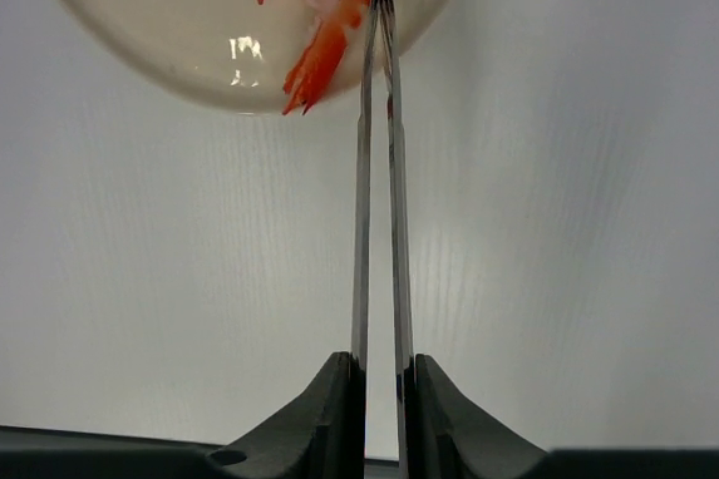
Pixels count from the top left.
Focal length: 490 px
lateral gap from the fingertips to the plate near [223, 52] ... 74 mm to the left
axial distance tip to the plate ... 152 mm
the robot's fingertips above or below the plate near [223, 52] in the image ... below
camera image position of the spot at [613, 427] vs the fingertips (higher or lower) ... lower
